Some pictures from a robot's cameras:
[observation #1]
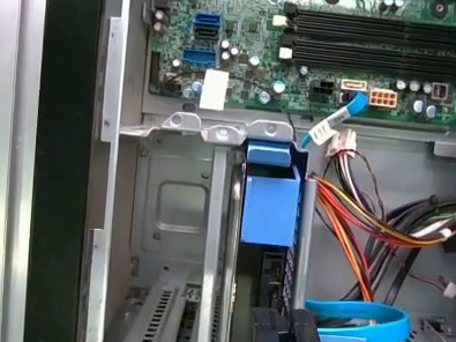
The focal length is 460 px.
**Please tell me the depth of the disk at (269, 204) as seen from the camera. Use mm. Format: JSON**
{"value_mm": 177}

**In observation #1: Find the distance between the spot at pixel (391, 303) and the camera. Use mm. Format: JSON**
{"value_mm": 323}

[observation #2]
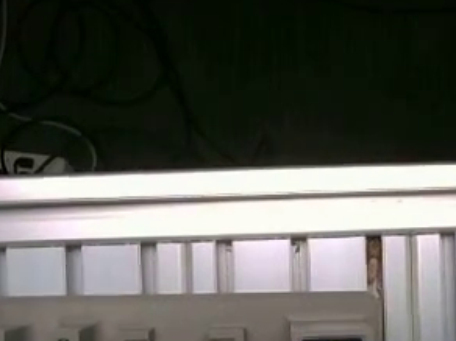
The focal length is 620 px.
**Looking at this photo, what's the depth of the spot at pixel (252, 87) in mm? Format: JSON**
{"value_mm": 1195}

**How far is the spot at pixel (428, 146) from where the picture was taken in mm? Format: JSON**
{"value_mm": 1148}

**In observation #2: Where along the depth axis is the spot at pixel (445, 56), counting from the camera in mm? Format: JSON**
{"value_mm": 1165}

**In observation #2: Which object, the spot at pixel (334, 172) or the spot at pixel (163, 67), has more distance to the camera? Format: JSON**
{"value": "spot at pixel (163, 67)"}

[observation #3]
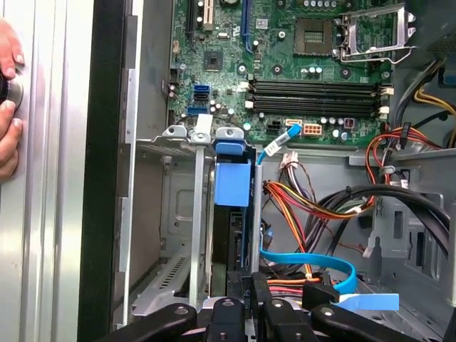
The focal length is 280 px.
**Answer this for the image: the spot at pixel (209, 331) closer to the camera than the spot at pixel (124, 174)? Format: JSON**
{"value": true}

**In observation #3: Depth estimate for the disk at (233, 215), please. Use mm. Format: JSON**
{"value_mm": 178}

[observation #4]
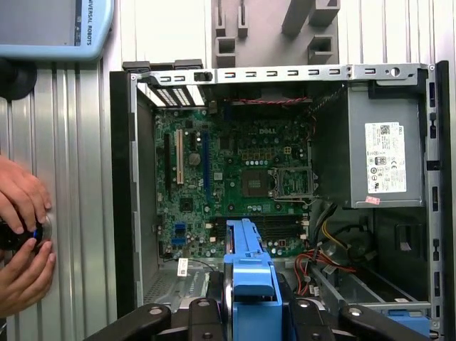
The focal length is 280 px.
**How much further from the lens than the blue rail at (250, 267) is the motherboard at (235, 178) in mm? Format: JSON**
{"value_mm": 318}

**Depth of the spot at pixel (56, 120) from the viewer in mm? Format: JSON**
{"value_mm": 476}

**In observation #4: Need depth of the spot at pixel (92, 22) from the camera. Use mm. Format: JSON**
{"value_mm": 437}

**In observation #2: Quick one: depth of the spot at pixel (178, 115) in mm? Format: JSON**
{"value_mm": 1205}

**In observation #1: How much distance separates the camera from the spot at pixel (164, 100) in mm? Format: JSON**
{"value_mm": 317}

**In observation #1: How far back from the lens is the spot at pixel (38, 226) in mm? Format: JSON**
{"value_mm": 163}

